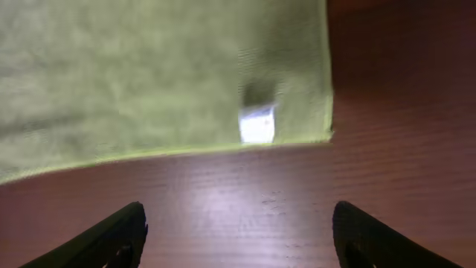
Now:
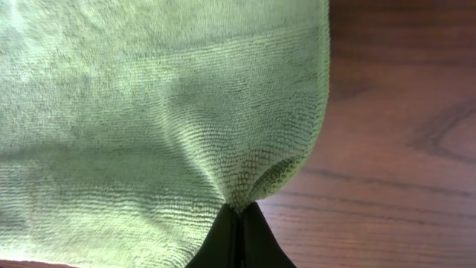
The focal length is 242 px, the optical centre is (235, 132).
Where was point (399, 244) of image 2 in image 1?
out of view
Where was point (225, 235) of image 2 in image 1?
on the gripper
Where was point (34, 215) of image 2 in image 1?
out of view
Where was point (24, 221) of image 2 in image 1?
out of view
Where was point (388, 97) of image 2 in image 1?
out of view
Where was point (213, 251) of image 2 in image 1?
on the gripper
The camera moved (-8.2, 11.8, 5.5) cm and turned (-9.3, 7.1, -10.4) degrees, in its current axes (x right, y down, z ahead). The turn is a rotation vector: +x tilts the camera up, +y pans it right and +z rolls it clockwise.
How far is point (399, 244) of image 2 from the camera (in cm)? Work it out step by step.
In image 1: out of view, so can't triangulate
Estimated depth ≈ 18.0 cm
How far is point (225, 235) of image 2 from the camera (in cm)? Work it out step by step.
In image 1: it moves with the camera, so can't triangulate
Estimated depth ≈ 7.0 cm
